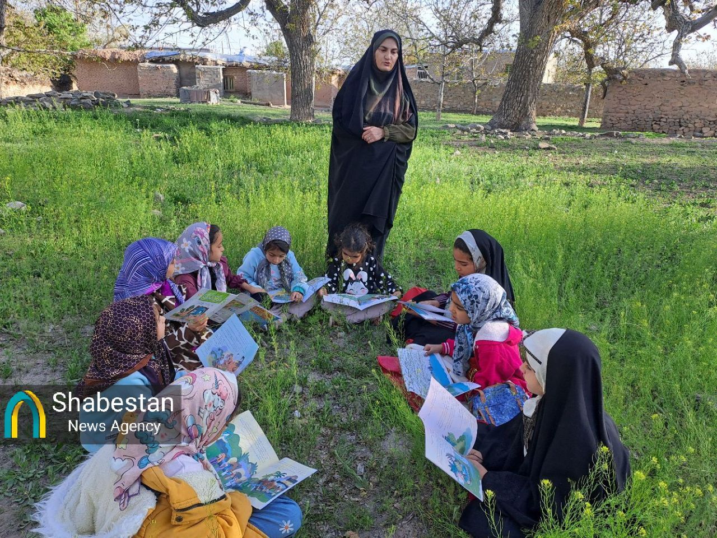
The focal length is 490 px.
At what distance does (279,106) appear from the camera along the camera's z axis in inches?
931

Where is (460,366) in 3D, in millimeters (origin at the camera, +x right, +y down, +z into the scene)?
(618, 591, 3000)

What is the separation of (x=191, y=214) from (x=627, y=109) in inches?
653

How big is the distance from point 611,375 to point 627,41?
1721 centimetres

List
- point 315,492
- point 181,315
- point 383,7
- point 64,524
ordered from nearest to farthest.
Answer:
point 64,524 → point 315,492 → point 181,315 → point 383,7

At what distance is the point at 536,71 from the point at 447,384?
12947 mm

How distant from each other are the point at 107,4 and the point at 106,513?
38.4ft

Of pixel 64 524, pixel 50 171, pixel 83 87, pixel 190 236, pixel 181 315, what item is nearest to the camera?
pixel 64 524

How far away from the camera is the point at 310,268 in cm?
461

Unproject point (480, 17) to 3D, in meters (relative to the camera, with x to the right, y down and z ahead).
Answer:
(3.94, -8.15, 15.97)

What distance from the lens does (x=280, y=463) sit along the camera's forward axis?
92.7 inches

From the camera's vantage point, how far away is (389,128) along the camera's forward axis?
412cm

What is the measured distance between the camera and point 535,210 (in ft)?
19.0

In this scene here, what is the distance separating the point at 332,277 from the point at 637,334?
2.34 metres

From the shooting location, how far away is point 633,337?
356 centimetres

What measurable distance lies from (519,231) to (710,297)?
72.4 inches

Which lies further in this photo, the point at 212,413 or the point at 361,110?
the point at 361,110

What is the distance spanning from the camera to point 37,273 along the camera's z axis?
4.31 metres

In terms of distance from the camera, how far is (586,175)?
327 inches

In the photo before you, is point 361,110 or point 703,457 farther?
point 361,110

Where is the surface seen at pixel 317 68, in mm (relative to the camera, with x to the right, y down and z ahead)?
(-1687, -8340, 20500)

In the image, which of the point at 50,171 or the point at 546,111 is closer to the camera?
the point at 50,171

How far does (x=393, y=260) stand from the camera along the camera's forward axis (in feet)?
15.8
